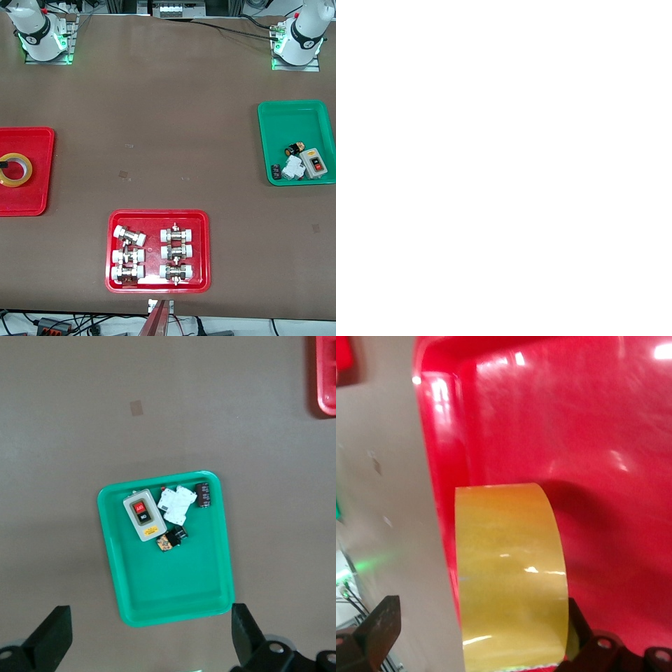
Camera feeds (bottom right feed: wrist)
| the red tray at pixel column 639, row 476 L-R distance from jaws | Right 8.3 centimetres. |
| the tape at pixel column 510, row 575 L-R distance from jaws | Right 1.4 centimetres. |
